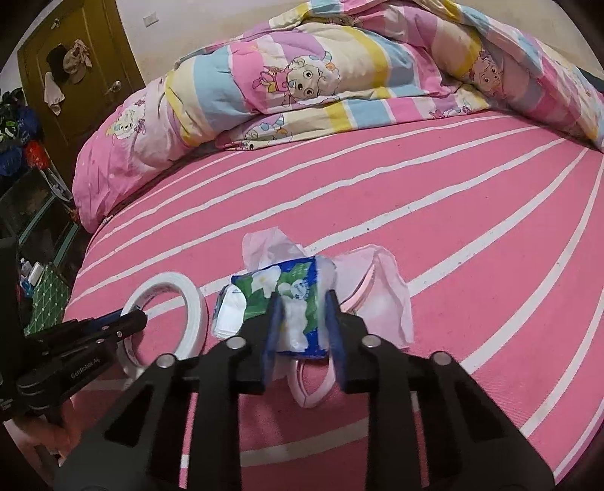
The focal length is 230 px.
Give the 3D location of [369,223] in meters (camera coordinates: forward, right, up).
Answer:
(0.189, 0.055, 0.016)

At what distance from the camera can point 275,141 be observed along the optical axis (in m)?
0.345

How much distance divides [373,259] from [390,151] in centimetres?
19.0

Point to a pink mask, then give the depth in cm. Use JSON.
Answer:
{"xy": [381, 294], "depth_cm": 13.2}

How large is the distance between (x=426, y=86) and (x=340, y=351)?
470mm

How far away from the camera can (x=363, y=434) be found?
0.294 ft

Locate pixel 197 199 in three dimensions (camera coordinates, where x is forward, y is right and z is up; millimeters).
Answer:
(287, -142, 59)

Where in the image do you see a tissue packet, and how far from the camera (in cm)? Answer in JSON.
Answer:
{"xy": [298, 303], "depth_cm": 11.0}

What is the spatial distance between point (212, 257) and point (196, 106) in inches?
11.47

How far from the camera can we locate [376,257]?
0.139 m

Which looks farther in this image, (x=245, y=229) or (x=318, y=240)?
(x=245, y=229)

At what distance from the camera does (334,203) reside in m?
0.216

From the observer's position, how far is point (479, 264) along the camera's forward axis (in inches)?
5.32

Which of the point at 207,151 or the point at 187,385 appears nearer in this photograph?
the point at 187,385

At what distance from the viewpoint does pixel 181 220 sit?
0.260m

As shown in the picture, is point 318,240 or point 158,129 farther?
point 158,129

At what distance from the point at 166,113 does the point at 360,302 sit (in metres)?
0.434

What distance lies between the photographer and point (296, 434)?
0.097 meters

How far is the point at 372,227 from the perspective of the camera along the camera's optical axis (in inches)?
7.29
